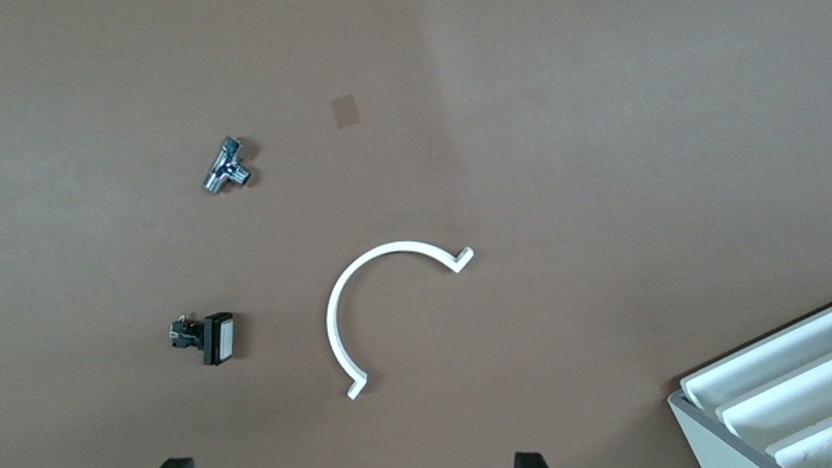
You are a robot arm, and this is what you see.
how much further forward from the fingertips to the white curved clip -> around 39.8 centimetres
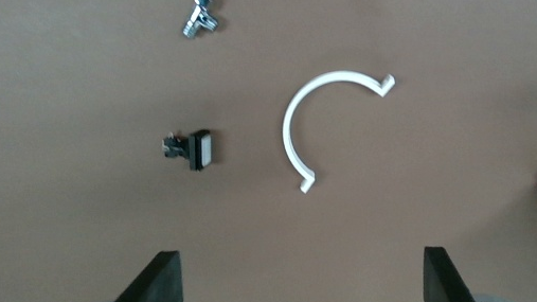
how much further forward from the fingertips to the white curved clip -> around 39.0 centimetres
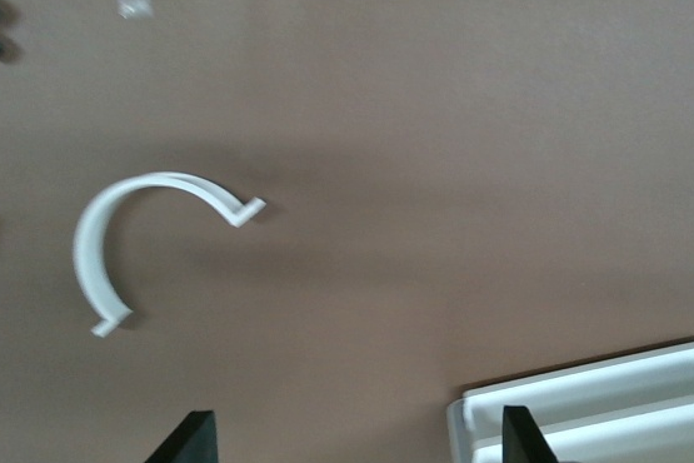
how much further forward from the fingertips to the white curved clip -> around 26.6 centimetres
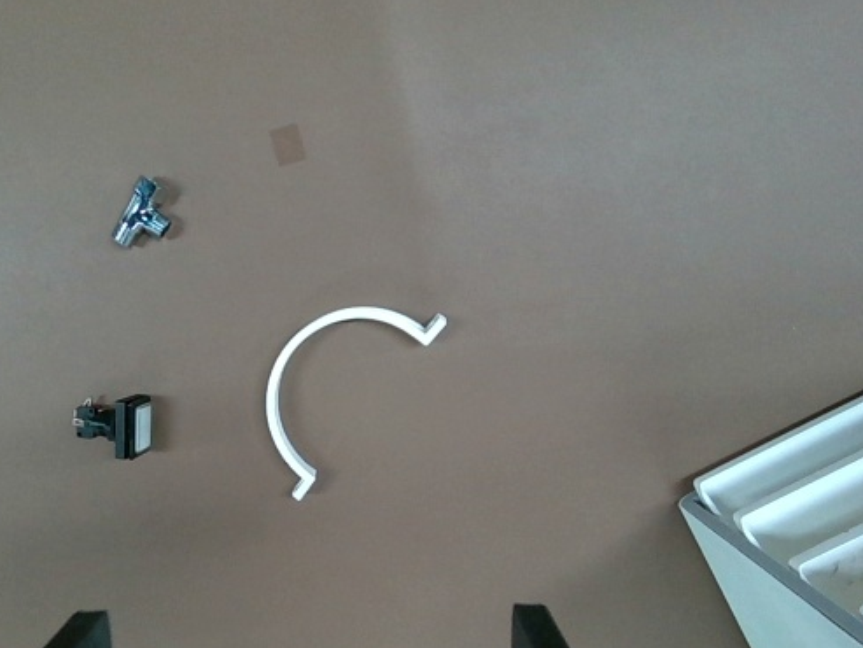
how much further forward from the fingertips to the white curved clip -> around 40.8 centimetres
